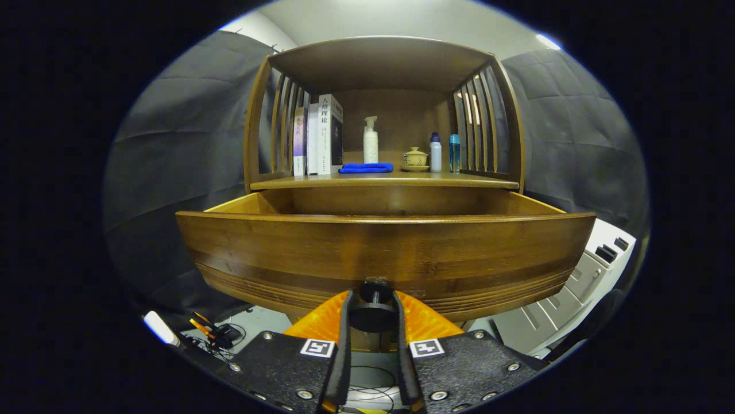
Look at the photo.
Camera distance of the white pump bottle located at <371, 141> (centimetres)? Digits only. 51.3
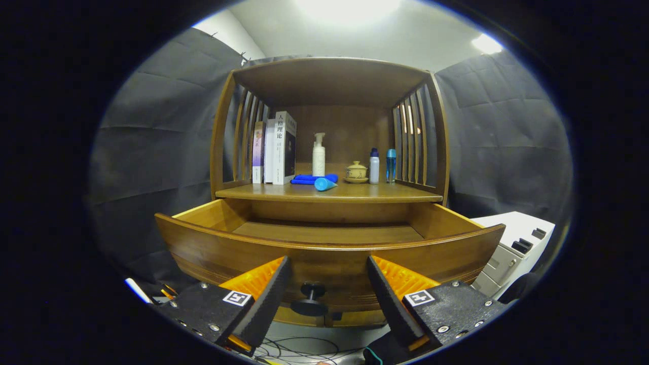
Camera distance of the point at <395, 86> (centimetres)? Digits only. 40.0
